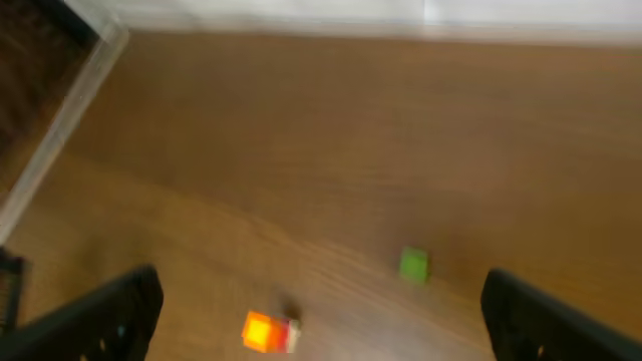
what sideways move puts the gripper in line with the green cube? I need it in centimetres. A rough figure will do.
10 cm to the right

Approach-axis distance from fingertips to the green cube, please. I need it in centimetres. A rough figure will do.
21 cm

